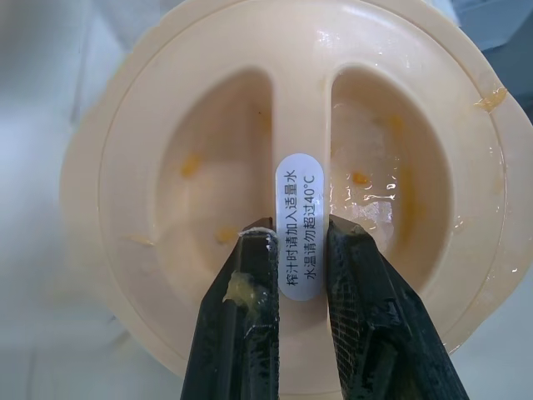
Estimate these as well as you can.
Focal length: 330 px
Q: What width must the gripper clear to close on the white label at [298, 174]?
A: About 13 mm.
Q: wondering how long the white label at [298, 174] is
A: About 42 mm.
